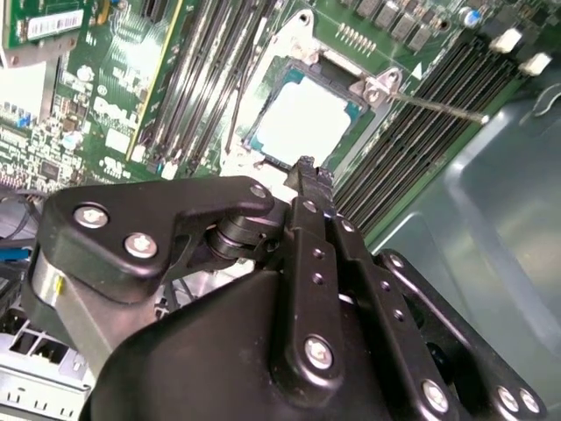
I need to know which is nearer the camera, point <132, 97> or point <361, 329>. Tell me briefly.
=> Should be point <361, 329>.
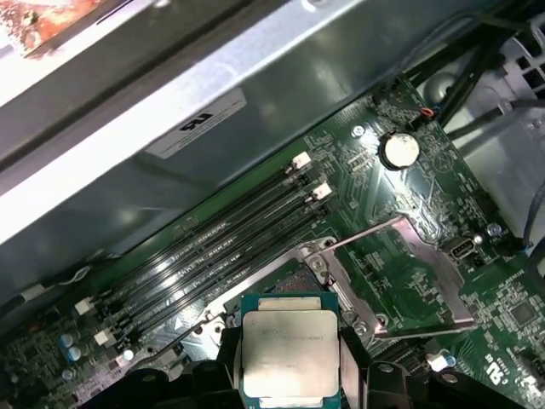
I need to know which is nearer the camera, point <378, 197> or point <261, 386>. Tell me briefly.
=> Should be point <261, 386>.
